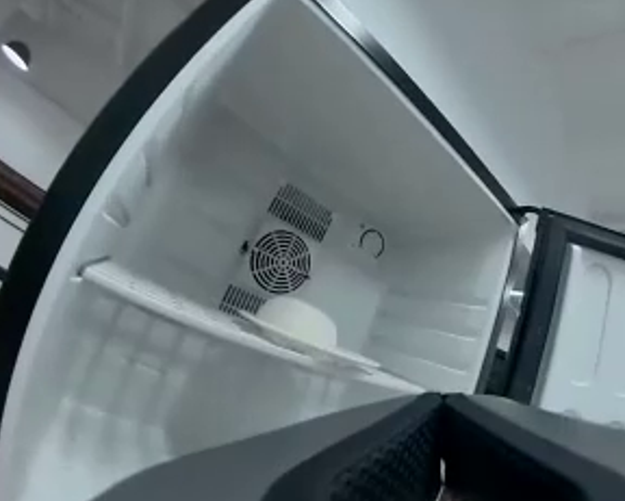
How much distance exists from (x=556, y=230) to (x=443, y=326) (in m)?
0.19

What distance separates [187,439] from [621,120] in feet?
11.59

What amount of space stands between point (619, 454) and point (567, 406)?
12.48 inches

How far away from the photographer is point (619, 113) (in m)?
1.89

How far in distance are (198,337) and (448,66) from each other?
191.6 centimetres

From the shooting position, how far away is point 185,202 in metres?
0.39

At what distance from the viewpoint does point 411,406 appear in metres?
0.09

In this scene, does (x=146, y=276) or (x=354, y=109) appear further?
(x=146, y=276)

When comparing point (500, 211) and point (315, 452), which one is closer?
point (315, 452)

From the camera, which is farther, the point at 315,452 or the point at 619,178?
the point at 619,178

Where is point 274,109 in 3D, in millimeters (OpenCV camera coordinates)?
(-48, -155, 361)

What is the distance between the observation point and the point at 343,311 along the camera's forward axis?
1.598ft

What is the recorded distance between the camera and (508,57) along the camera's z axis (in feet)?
6.33

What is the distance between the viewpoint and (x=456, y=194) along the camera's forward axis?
0.35 metres

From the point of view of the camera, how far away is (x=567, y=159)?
2.62m

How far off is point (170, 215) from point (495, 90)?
2.33 metres

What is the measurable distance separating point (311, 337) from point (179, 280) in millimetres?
172

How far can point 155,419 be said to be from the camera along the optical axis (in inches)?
14.52

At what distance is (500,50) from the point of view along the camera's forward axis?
187.1 centimetres

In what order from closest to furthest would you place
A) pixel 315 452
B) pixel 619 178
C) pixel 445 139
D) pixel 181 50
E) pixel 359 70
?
pixel 315 452 < pixel 181 50 < pixel 359 70 < pixel 445 139 < pixel 619 178

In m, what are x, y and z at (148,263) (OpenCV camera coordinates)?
(-0.183, 0.015, 0.376)

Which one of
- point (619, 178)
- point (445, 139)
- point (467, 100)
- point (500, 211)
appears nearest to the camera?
point (445, 139)

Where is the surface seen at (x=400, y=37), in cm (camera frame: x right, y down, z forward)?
(37.7, -107.9, 143.3)
